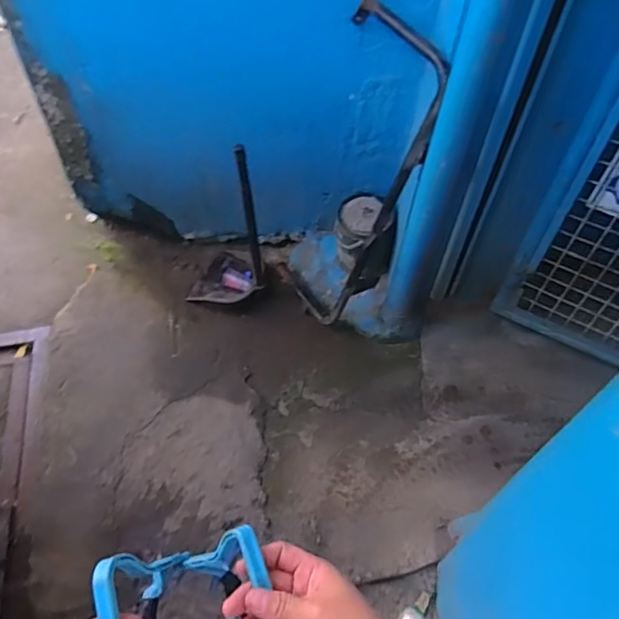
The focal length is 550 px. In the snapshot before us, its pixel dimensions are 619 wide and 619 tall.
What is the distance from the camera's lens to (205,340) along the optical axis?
68.40 inches

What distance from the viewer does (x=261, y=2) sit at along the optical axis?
132.5cm

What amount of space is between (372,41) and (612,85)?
54.5cm

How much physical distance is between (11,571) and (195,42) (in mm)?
1379

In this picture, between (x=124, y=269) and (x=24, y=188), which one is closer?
(x=124, y=269)

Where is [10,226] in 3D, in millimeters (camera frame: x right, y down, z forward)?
(-1104, -308, 2053)

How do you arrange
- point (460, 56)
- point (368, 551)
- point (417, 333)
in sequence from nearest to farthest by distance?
point (460, 56) → point (368, 551) → point (417, 333)

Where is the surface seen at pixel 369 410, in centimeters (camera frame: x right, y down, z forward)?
(17.4, 29.1, 157.0)

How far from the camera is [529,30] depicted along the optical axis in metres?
1.036

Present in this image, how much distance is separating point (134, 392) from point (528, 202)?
1193mm

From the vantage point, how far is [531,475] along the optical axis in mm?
866

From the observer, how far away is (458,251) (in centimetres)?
149.2

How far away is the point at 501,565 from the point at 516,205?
84.6cm

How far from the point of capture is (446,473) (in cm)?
143.8

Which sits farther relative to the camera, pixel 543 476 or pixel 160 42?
pixel 160 42

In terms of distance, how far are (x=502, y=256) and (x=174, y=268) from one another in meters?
1.077

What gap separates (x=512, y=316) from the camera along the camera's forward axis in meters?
1.663

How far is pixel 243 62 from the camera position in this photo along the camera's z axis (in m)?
1.450

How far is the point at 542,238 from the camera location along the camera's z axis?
142.5 cm

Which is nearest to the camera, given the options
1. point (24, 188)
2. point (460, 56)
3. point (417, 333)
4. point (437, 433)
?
point (460, 56)

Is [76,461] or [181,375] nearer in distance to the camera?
[76,461]

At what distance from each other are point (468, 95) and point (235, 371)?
3.290 ft

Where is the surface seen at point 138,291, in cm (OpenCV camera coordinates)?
(-57.1, -5.8, 184.4)
